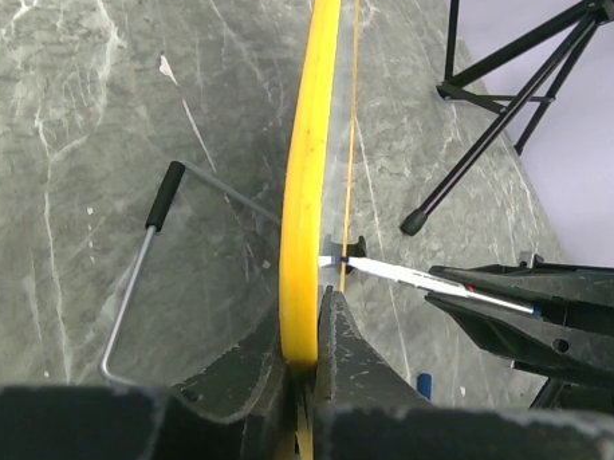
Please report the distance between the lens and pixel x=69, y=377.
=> Close to 271 millimetres.
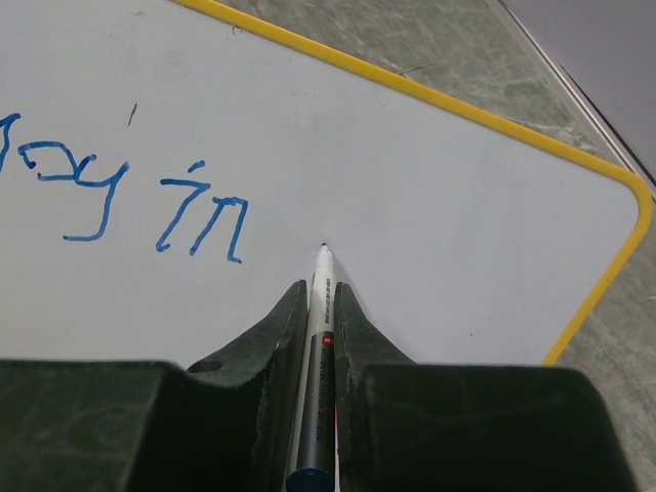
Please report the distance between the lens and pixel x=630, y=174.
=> Close to 190 millimetres.
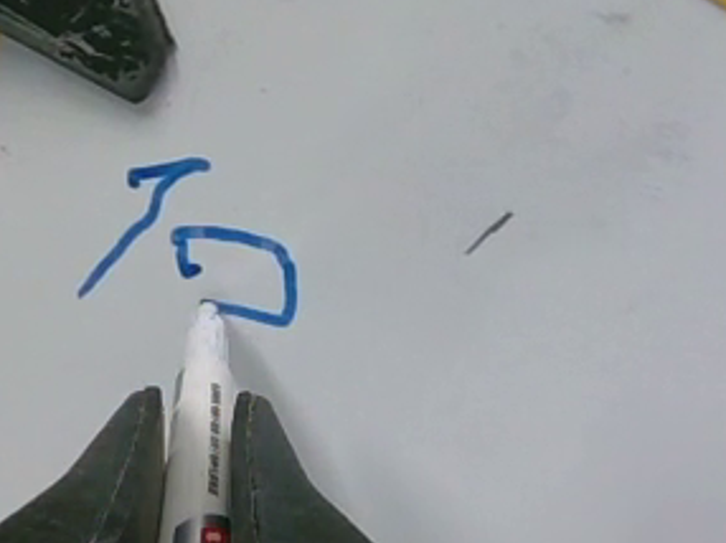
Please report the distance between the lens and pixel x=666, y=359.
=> Close to 188 millimetres.
